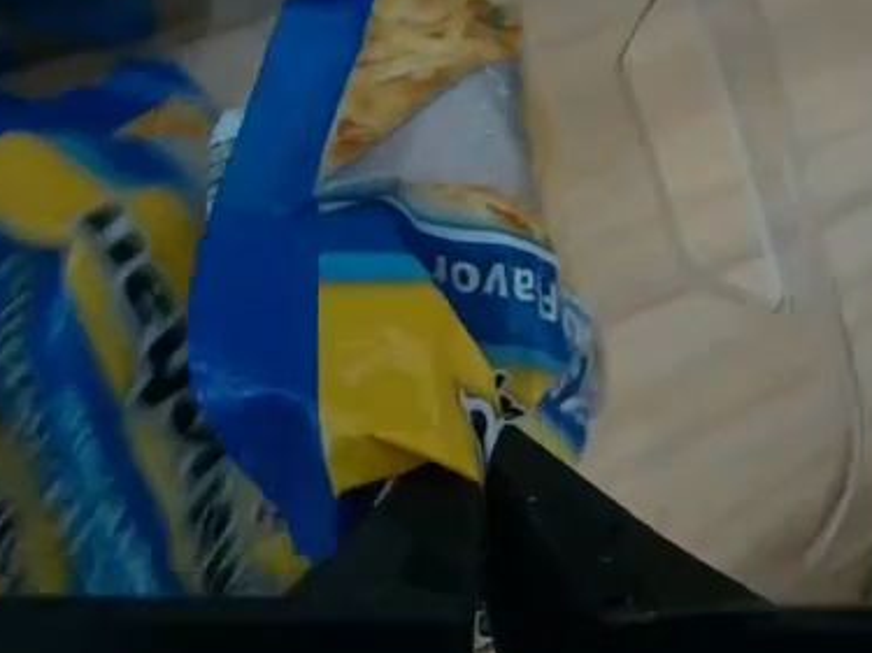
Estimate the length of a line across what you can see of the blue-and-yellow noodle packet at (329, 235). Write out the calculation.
Physical size ≈ 5.0 cm
Edges: (200, 265), (533, 188)
Size in pixels = sqrt((533 - 200)^2 + (265 - 188)^2) = 342 px
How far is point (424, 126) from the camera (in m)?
0.110
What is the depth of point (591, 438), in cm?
24.8
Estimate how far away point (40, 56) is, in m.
0.173
